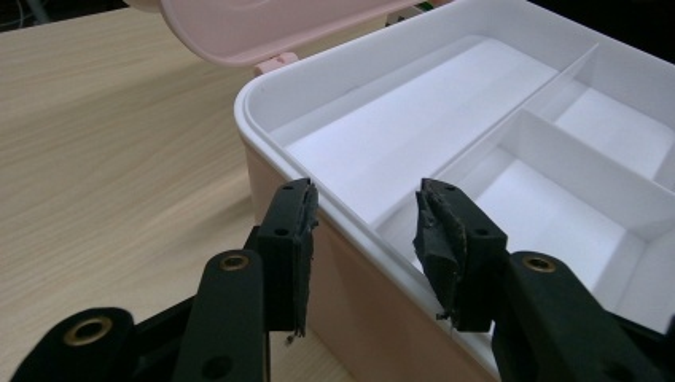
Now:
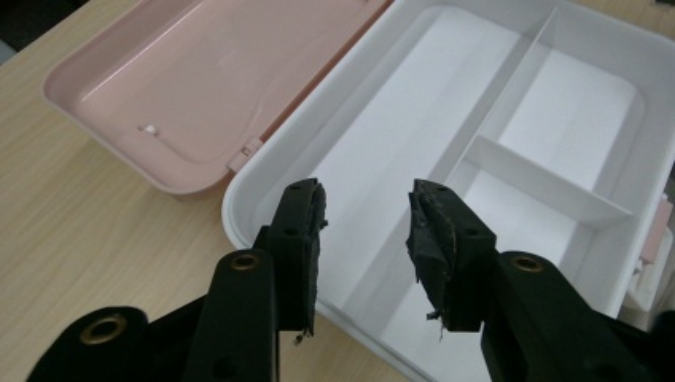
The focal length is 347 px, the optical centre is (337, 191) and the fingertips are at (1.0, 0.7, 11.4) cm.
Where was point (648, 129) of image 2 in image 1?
out of view
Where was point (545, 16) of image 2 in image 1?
[585, 51]
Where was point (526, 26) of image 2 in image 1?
[564, 63]
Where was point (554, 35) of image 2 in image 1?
[593, 74]
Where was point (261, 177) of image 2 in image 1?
[288, 95]
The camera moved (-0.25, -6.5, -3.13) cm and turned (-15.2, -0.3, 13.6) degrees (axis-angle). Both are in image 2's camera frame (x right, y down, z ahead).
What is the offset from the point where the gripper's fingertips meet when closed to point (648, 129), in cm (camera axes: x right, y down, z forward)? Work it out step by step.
In image 1: out of view, so can't triangulate
Depth: about 18.5 cm
Right of the camera: about 16.8 cm
Down from the camera: about -3.3 cm
Offset = (right, down, depth) - fingertips = (16.8, -3.3, 18.5) - (1.0, 0.7, 11.4) = (15.8, -4.0, 7.1) cm
Between the fingers? no
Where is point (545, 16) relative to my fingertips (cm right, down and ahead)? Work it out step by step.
In image 1: (585, 51)
Lens distortion: small
With the camera's turn undone = (585, 51) rotated by (15.2, 0.3, -13.6) degrees = (576, -143)
Shift in y = -143 - 16 = -159 px
Pixels from centre = -143 - 191 = -334 px
Depth = (focal length * move down - pixels from centre * move ahead) / shift = (347 * (-6.5) - (-334) * (-3.13)) / (-159) = (-2255.5 - 1045.42) / (-159) = -3300.92 / (-159) = 20.8 cm
Right of the camera: about 12.6 cm
Down from the camera: about -10.6 cm
Offset = (right, down, depth) - fingertips = (12.6, -10.6, 20.8) - (1.0, 0.7, 11.4) = (11.6, -11.3, 9.4) cm
Between the fingers? no
